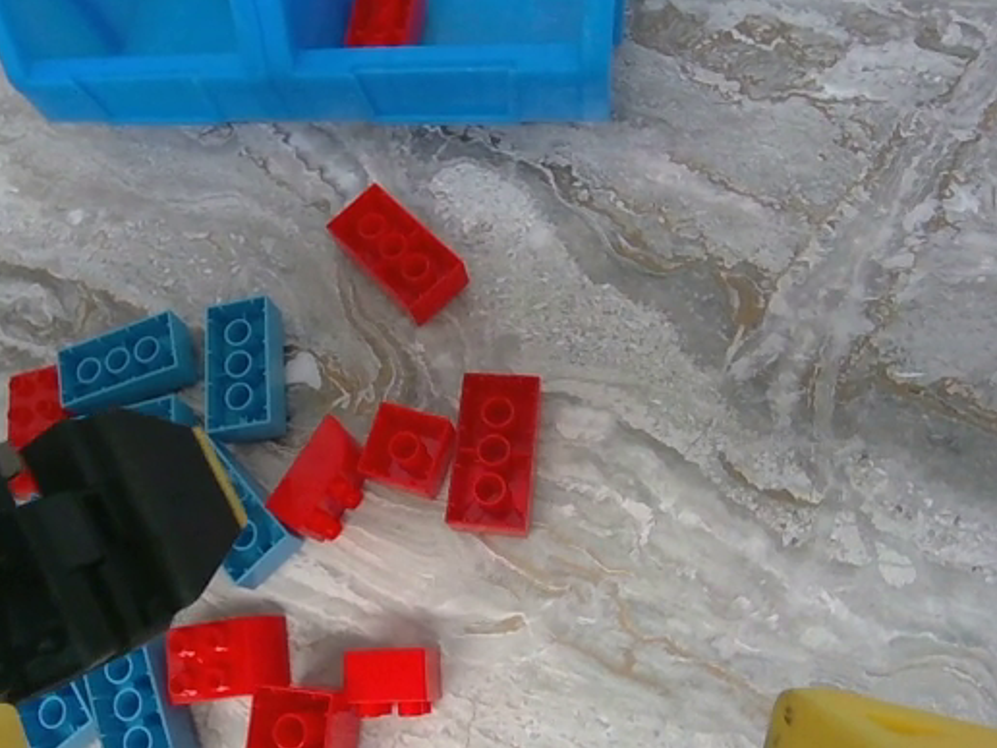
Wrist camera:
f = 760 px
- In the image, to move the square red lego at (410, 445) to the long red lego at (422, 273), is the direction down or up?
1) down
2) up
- 2
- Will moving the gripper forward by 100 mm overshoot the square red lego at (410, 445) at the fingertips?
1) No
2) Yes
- 1
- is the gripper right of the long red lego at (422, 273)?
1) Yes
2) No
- 2
